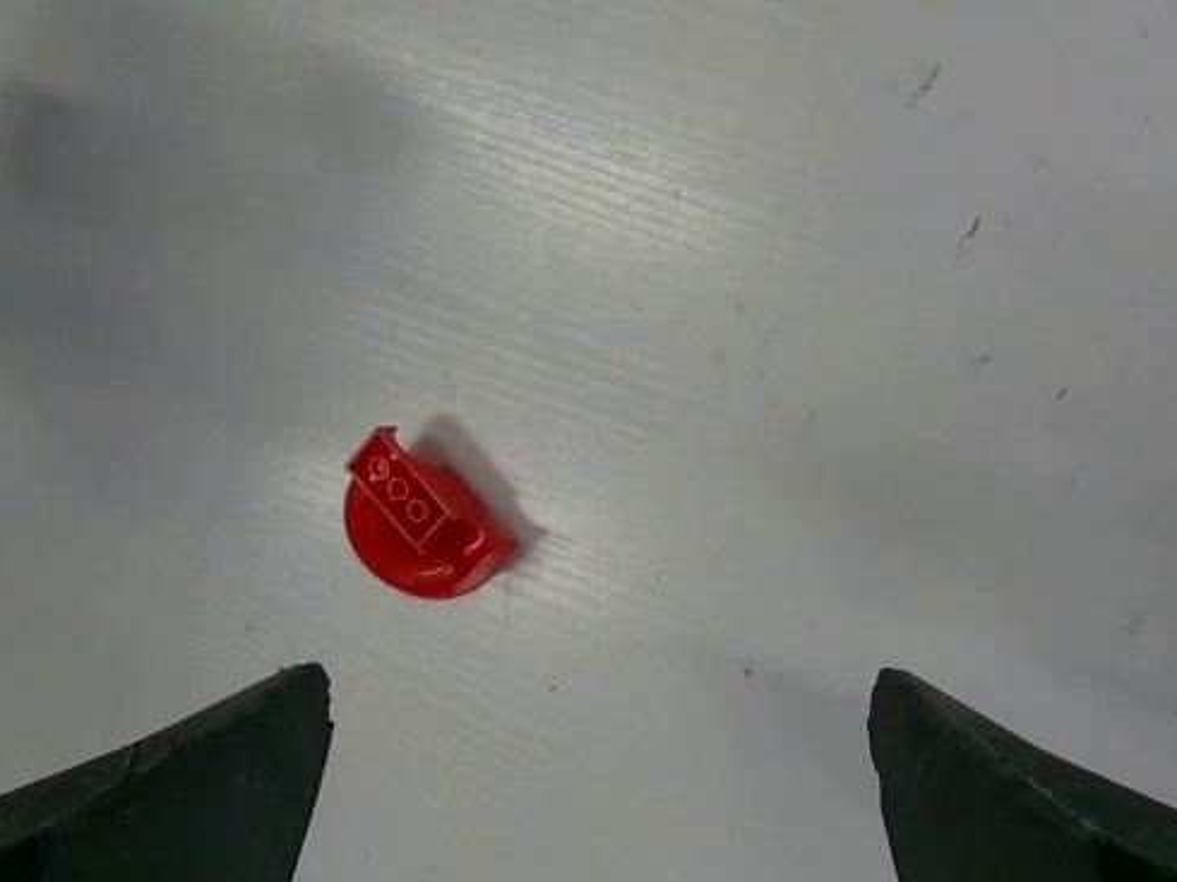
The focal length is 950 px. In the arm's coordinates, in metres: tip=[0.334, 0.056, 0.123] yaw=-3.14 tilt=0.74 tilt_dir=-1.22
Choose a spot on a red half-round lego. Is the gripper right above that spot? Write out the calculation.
Red half-round lego: pixel (421, 520)
Where the gripper would land: (738, 565)
Error right in the picture ≈ -0.084 m
Error up in the picture ≈ 0.012 m
Picture right, in the arm's axes = (cos(yaw), sin(yaw)) = (cos(-3.14), sin(-3.14)) = (-1.000, -0.002)
Picture up, in the arm's axes = (-sin(yaw), cos(yaw)) = (0.002, -1.000)
Move = error right · picture right + error up · picture up = -0.084 · (-1.000, -0.002) + 0.012 · (0.002, -1.000) = (0.084, -0.012) m
New position = tip + move = (0.334, 0.056) + (0.084, -0.012) = (0.418, 0.044) m
Distance to move = √(0.084² + (-0.012)²) = 0.085 m
Lined up (within 0.02 m)? 0.085 ≥ 0.02, so no
